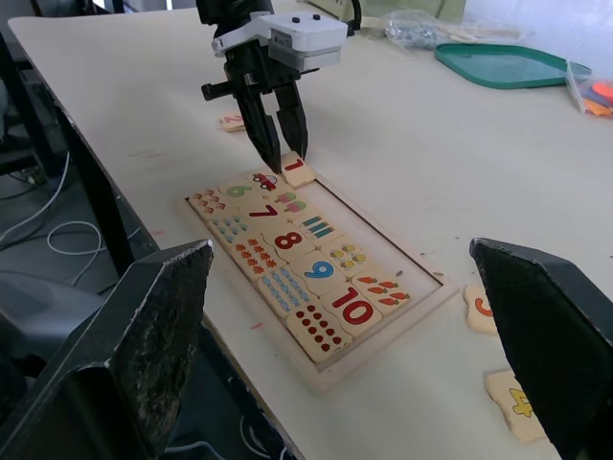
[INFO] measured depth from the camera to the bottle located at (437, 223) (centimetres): no bottle in view
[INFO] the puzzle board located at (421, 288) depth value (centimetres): 25.8
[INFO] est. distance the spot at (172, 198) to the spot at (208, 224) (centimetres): 4.9
